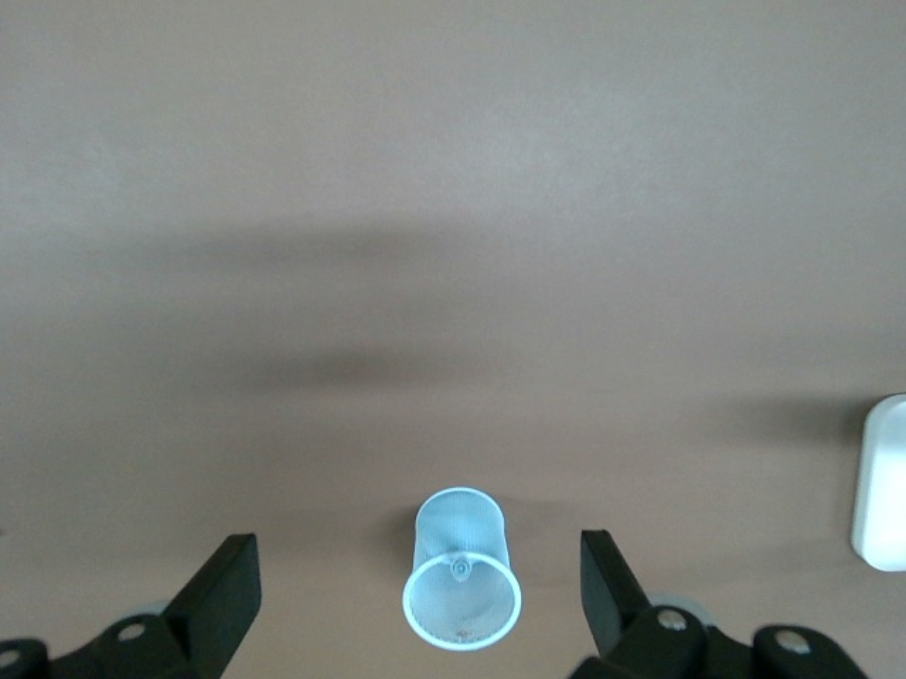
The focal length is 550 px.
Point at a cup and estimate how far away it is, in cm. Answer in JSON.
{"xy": [462, 586], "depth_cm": 48.6}
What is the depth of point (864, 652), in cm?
54.1
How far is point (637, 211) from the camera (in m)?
0.430
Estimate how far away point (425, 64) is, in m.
0.403
